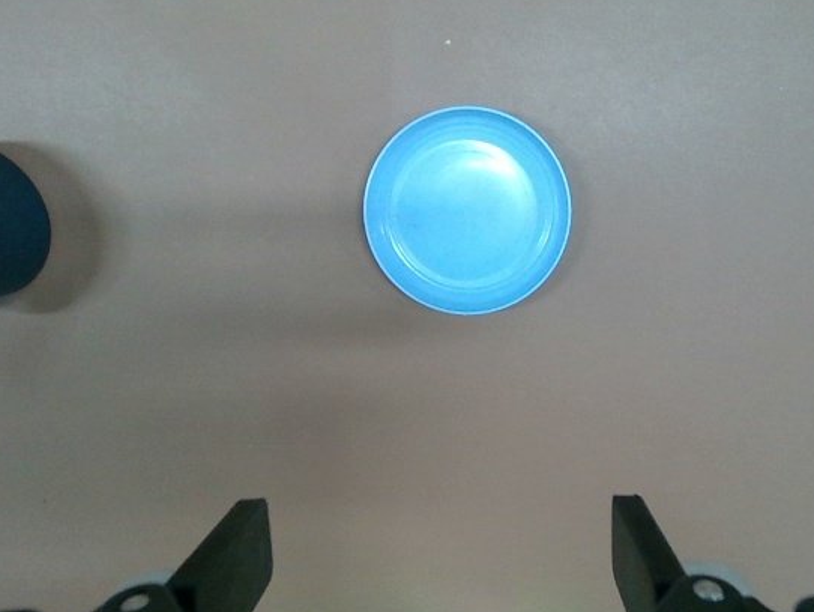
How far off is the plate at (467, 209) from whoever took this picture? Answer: The plate at (467, 209) sits about 22.2 inches away.
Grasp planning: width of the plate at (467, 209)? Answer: Around 7.7 inches across.
